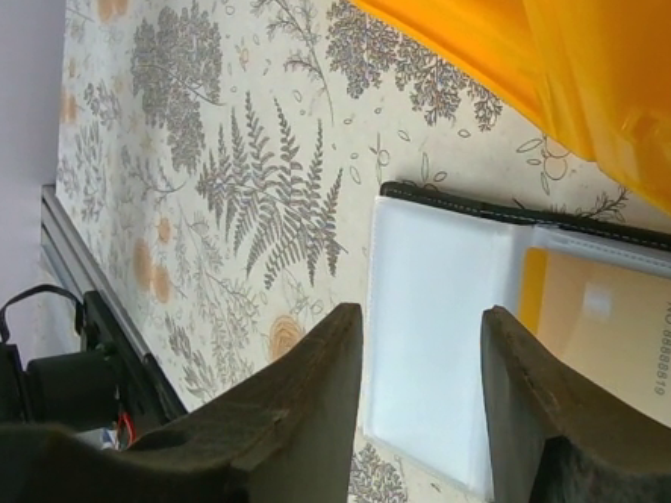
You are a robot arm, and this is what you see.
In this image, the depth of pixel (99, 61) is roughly 22.8 inches.
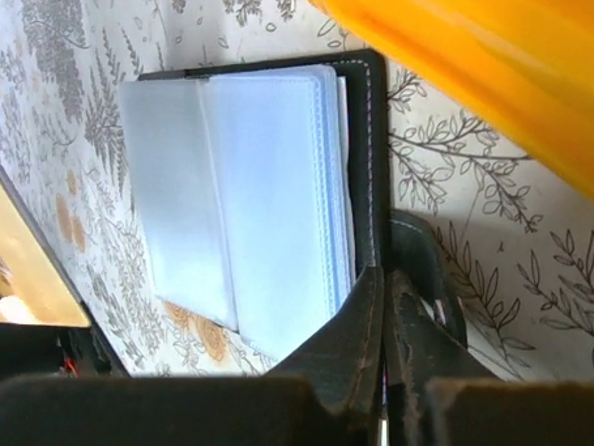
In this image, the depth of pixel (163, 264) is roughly 10.2 inches.
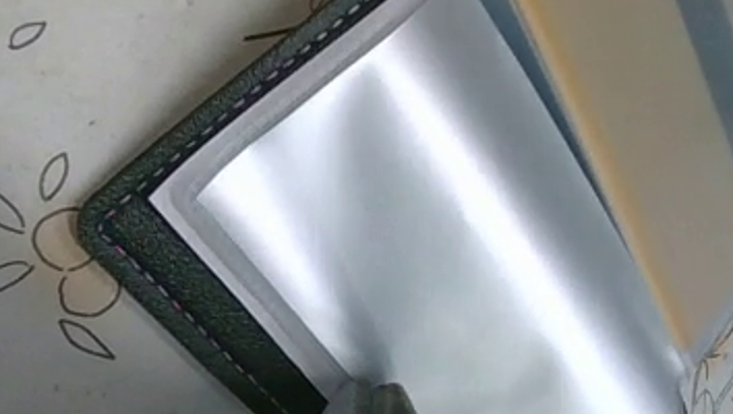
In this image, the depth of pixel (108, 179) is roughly 5.2 inches.
